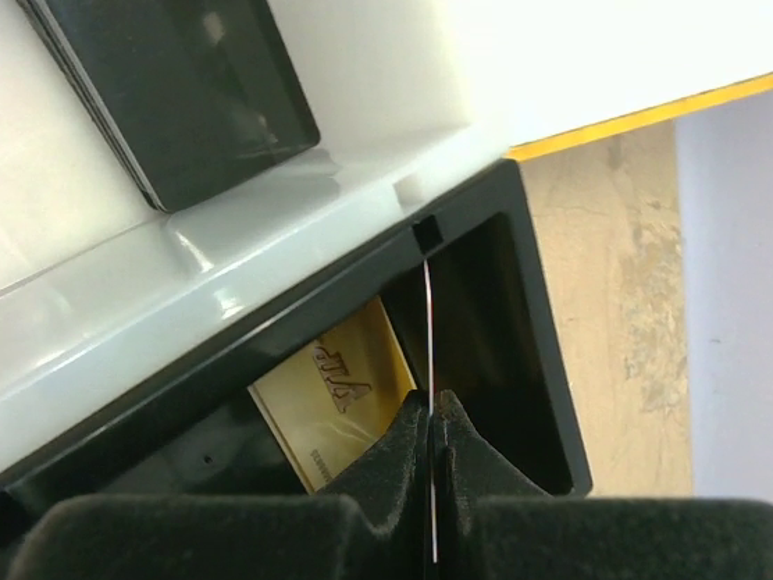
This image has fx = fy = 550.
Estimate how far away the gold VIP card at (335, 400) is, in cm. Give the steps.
True size ≈ 5.5 cm
Edges: (278, 440), (402, 355)
Apparent size = √((402 - 278)² + (440 - 355)²) = 150 px
Depth = focal length × true size / apparent size = 550 × 5.5 / 150 = 20.2 cm
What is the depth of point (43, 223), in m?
0.133
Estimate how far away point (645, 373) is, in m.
0.372
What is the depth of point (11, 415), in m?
0.076
